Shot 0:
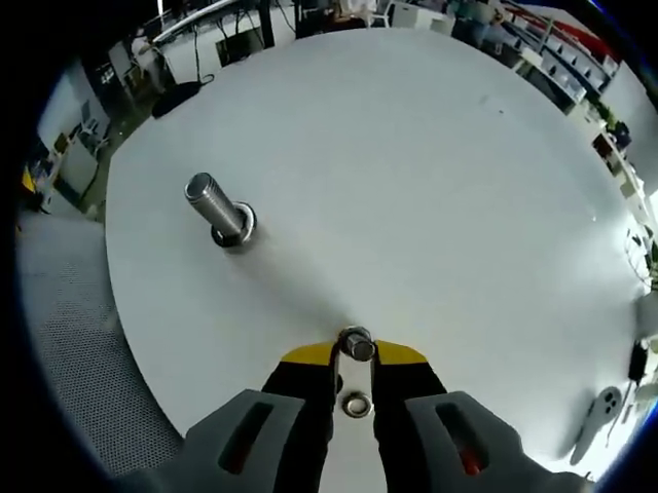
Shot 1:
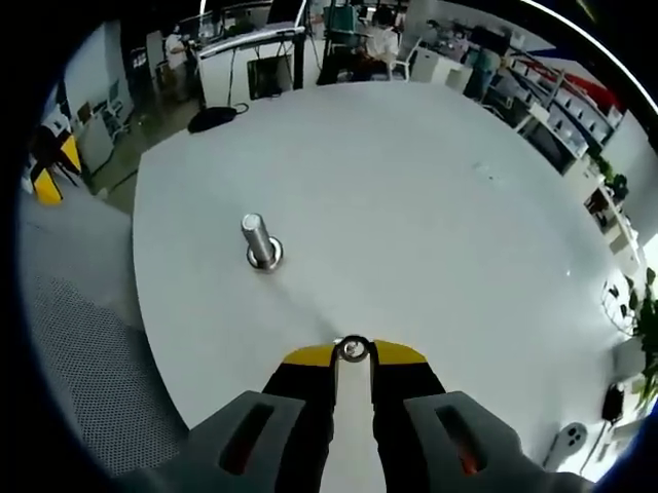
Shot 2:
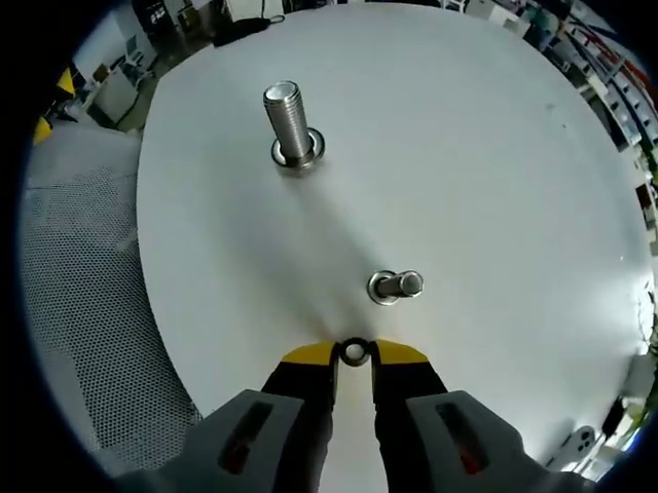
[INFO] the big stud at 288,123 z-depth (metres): 0.099
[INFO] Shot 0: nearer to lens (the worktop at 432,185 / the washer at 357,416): washer
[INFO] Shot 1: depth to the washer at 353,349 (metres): 0.116
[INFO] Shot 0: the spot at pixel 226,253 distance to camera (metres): 0.149
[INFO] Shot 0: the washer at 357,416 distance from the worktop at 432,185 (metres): 0.190
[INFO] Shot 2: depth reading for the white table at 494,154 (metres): 0.151
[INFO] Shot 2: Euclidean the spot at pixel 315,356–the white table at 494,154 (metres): 0.210
